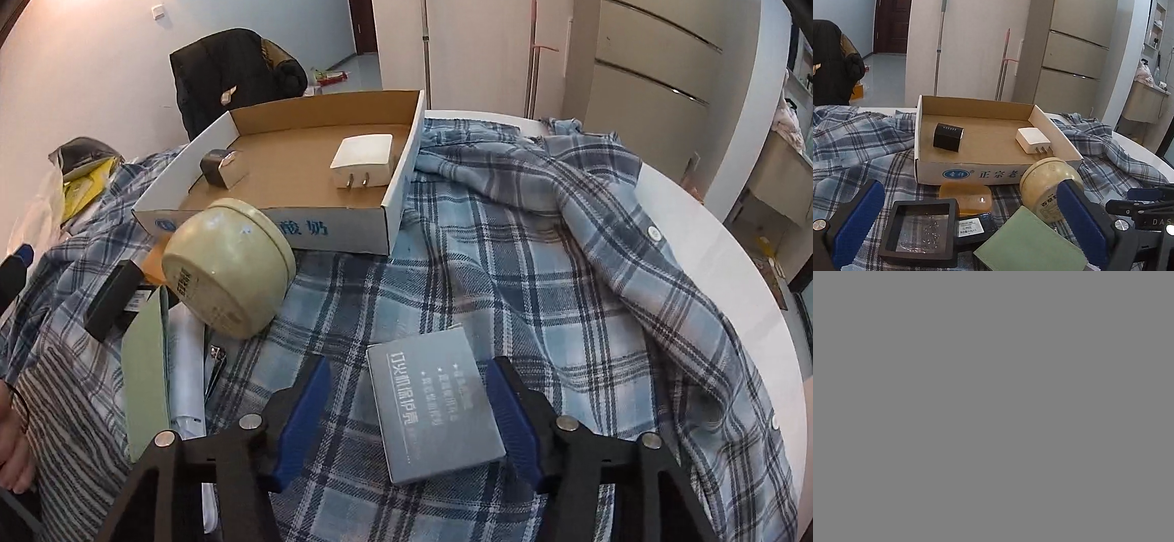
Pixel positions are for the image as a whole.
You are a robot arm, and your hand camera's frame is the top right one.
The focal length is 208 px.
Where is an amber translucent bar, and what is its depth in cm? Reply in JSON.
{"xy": [965, 193], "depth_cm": 22.5}
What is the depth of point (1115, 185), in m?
0.29
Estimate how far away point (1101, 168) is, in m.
0.32
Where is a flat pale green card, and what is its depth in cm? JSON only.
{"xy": [1030, 250], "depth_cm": 15.9}
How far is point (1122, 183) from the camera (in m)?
0.29
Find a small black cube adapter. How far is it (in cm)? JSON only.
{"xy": [948, 136], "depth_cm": 30.0}
